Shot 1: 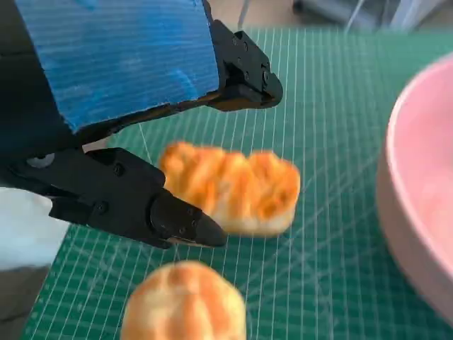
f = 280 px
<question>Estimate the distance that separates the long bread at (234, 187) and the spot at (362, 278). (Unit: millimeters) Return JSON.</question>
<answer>{"value_mm": 115}</answer>
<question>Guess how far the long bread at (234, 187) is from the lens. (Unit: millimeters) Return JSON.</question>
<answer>{"value_mm": 185}</answer>
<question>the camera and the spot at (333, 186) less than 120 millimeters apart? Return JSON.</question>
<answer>{"value": false}</answer>
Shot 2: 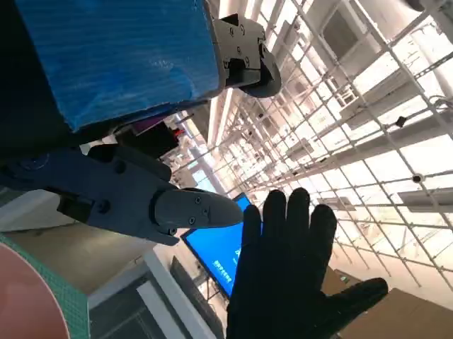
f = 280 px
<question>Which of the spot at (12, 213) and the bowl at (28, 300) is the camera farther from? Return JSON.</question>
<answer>{"value": "spot at (12, 213)"}</answer>
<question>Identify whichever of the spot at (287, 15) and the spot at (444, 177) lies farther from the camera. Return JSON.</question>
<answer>{"value": "spot at (287, 15)"}</answer>
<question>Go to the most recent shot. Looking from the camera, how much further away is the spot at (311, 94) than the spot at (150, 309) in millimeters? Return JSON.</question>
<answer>{"value_mm": 2622}</answer>
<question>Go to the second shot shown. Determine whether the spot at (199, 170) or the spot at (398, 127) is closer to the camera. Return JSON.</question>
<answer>{"value": "spot at (398, 127)"}</answer>
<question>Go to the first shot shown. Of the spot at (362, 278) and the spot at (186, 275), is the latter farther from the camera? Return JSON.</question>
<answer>{"value": false}</answer>
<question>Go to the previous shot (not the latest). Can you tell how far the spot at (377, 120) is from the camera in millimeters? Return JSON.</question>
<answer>{"value_mm": 271}</answer>
